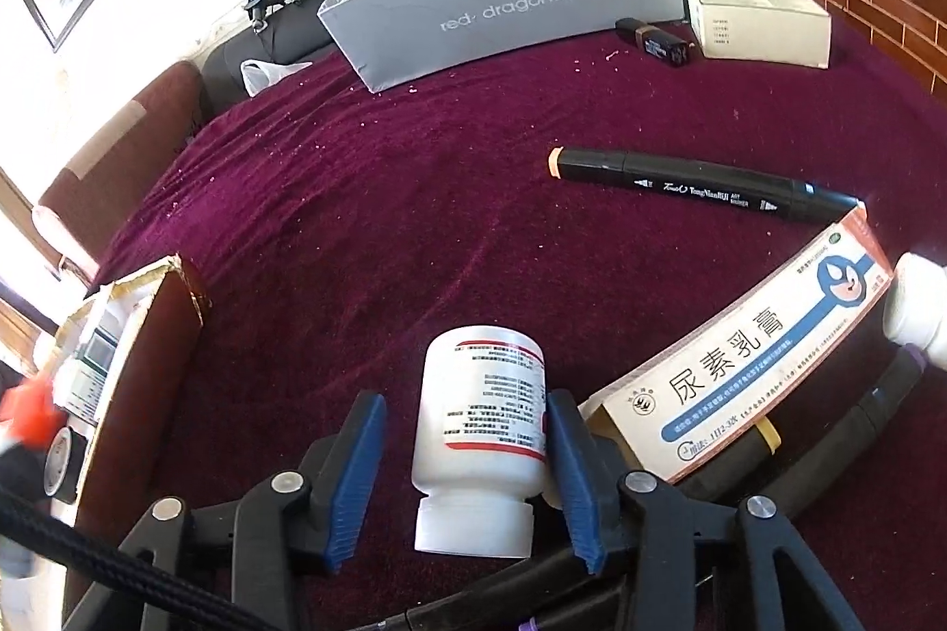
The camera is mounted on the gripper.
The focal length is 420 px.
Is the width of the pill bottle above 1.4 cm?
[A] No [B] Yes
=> [B]
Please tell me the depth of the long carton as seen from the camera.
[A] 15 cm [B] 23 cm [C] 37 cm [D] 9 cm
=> [D]
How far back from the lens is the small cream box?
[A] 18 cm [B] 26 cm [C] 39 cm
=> [A]
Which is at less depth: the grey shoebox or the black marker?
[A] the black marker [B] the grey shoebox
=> [A]
